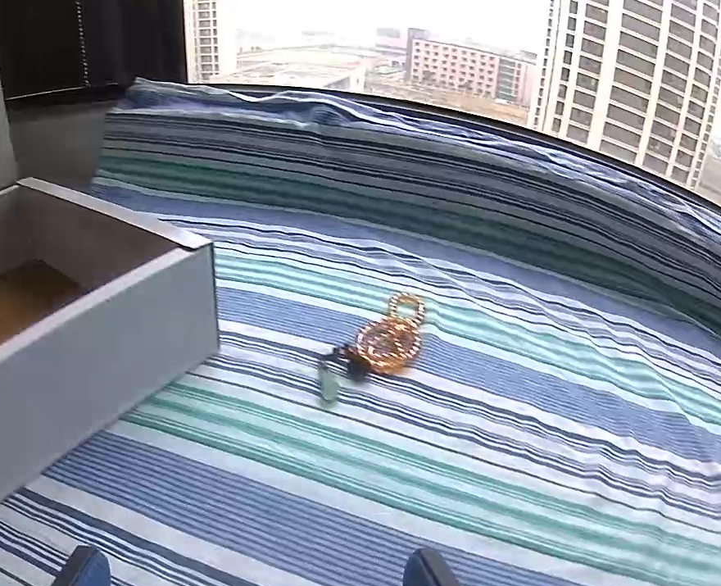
Input: Please tell me the depth of the point at [323, 533] as seen from the camera.
Output: The camera is separated from the point at [323, 533] by 26.7 centimetres.
Input: Please tell me the depth of the gold pendant near [390, 342] as seen from the camera.
Output: The camera is separated from the gold pendant near [390, 342] by 43.1 centimetres.
Input: Please tell me the depth of the point at [596, 443] as seen from the camera.
Output: The camera is separated from the point at [596, 443] by 36.4 centimetres.
Input: Please tell me the depth of the point at [53, 171] as seen from the camera.
Output: The camera is separated from the point at [53, 171] by 76.8 centimetres.
Input: Please tell me the depth of the point at [493, 221] as seen from the camera.
Output: The camera is separated from the point at [493, 221] by 63.0 centimetres.
Input: Please tell me the depth of the point at [339, 450] as seen from the camera.
Output: The camera is separated from the point at [339, 450] by 32.5 centimetres.
